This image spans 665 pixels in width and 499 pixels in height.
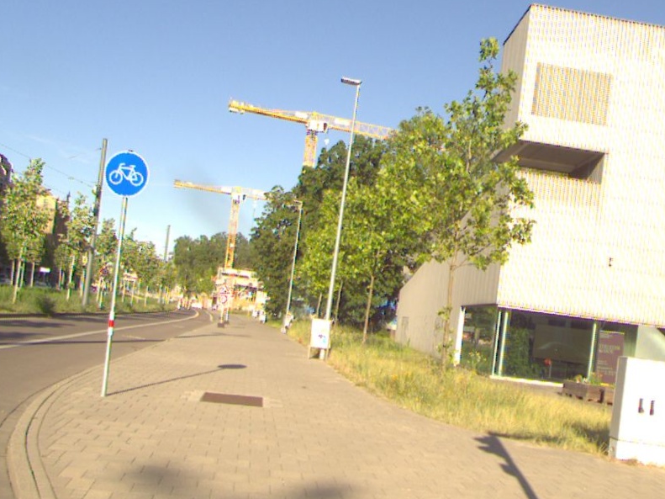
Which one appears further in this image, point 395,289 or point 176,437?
point 395,289

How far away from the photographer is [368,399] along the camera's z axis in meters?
14.9

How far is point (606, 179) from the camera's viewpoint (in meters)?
30.6

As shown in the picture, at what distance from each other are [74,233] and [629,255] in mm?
29557

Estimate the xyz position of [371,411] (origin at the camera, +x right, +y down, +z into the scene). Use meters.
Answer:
(0.62, 2.45, 12.97)

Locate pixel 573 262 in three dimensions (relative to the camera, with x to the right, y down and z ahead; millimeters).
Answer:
(9030, 450, 30331)

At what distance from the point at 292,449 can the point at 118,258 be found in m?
49.8

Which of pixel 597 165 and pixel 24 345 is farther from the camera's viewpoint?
pixel 597 165

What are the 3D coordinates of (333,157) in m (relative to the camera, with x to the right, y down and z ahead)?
(0.19, -7.22, 69.41)

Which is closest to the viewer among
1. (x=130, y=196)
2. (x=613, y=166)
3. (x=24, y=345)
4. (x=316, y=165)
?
(x=130, y=196)

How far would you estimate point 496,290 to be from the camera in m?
30.5

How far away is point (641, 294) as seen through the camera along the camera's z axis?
99.5 feet

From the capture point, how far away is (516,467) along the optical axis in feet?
30.8

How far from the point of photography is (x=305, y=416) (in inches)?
455

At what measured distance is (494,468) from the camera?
9097 mm

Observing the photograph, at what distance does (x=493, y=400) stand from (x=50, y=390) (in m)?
7.61

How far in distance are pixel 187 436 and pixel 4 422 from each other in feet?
6.46

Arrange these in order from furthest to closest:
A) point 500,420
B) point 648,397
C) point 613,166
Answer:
1. point 613,166
2. point 500,420
3. point 648,397

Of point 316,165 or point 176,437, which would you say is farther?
point 316,165

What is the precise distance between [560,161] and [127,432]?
28.3 meters

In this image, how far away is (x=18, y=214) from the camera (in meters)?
36.0

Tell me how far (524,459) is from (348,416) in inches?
112

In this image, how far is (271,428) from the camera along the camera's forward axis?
10109 mm
